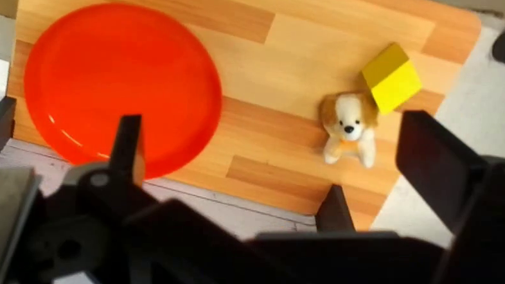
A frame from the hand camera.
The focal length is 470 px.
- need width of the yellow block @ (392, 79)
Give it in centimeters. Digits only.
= 3.8
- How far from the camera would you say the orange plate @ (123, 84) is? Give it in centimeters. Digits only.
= 45.4
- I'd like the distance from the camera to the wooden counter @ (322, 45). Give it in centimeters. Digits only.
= 42.3
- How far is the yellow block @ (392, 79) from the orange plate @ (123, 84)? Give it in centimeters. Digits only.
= 24.3
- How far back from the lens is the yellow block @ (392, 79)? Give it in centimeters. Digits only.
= 39.6
